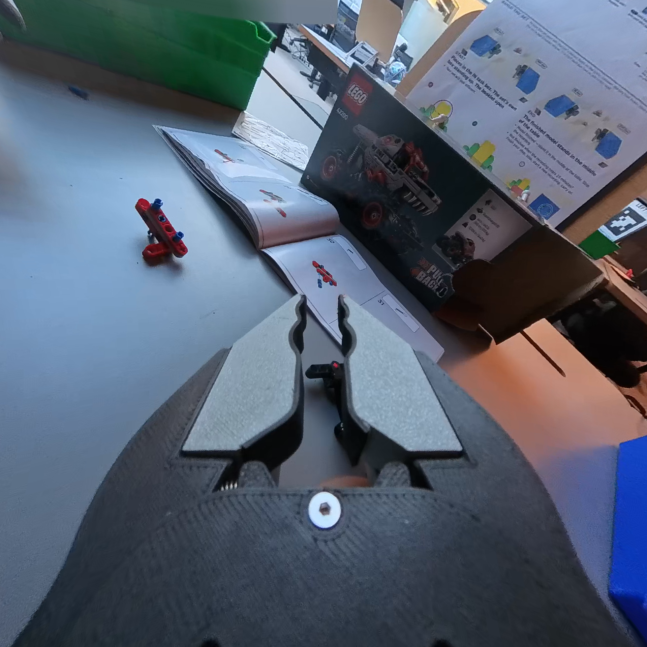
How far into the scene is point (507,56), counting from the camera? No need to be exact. 0.37 m
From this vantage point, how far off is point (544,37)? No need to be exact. 0.36 m
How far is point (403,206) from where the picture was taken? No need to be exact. 0.32 m
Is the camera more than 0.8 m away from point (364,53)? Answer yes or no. yes
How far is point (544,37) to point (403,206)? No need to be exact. 0.31 m
